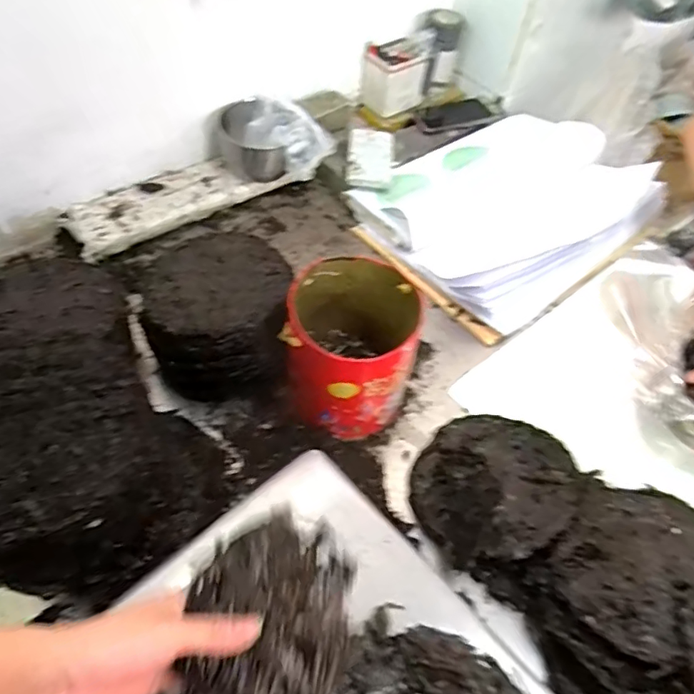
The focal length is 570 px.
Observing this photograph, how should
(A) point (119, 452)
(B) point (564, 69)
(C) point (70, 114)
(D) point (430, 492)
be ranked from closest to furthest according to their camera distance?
(A) point (119, 452) < (D) point (430, 492) < (C) point (70, 114) < (B) point (564, 69)

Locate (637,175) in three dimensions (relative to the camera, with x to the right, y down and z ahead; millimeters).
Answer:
(540, -318, 1056)

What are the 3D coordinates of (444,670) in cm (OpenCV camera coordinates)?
(7.4, 24.6, 43.2)

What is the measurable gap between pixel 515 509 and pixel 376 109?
2.814ft

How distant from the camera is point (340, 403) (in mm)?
699

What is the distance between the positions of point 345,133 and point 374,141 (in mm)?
112

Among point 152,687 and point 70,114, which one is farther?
point 70,114

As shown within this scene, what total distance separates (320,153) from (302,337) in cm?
46.7

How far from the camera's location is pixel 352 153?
103.5 centimetres

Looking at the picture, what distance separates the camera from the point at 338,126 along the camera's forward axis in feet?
3.743

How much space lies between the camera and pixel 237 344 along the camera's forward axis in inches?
28.48

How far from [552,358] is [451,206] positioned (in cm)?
34.0

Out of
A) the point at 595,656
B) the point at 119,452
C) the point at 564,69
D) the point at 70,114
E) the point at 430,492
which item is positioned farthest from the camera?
the point at 564,69

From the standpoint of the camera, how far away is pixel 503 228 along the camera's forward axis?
3.425ft

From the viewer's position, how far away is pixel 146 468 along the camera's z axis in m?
0.531

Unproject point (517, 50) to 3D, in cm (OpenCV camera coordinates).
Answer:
(34.5, -60.1, 115.1)

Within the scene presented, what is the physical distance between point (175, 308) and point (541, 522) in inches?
20.24

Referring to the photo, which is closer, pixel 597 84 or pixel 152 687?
pixel 152 687

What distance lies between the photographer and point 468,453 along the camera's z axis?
0.725 metres

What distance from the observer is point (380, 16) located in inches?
46.32

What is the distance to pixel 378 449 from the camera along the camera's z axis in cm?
76.5

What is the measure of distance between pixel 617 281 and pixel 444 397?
1.432ft

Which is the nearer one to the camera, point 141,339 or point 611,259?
point 141,339
